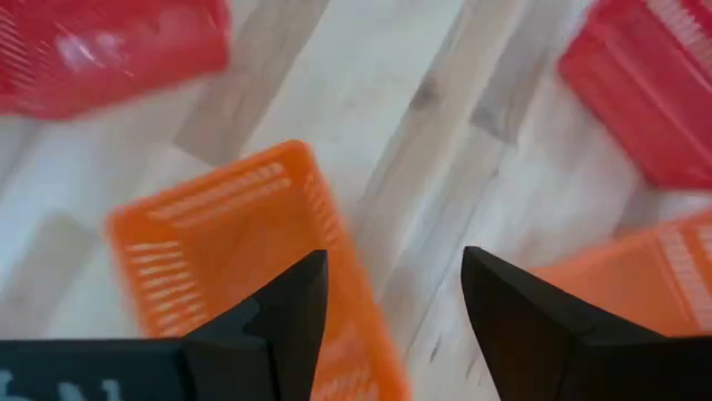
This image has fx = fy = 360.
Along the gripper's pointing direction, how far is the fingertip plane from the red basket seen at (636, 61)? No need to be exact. about 5 inches
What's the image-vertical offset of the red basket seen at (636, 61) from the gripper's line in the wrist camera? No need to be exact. 2 inches up
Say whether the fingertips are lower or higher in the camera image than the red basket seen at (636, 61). lower
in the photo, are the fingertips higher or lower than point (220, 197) lower
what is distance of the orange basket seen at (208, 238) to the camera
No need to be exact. about 9 inches
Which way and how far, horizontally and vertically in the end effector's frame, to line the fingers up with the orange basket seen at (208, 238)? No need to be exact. 4 inches left, 2 inches down
